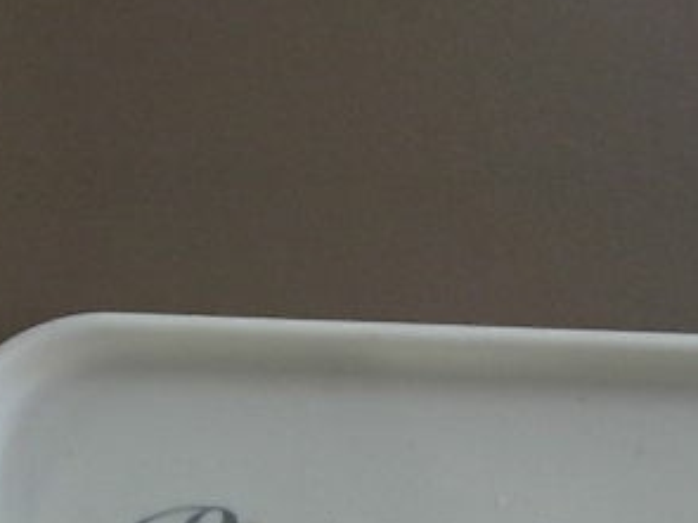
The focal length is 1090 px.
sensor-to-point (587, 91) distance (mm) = 205
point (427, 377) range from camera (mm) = 202
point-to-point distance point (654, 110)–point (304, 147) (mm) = 66
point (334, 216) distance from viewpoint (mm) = 209
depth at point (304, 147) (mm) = 210
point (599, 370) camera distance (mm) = 198
